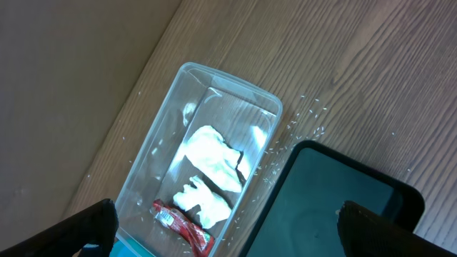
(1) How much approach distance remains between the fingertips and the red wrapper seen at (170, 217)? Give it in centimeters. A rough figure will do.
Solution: Around 26 centimeters to go.
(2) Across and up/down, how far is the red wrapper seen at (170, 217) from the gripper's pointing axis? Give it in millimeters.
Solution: The gripper should go 108 millimeters to the left and 266 millimeters down.
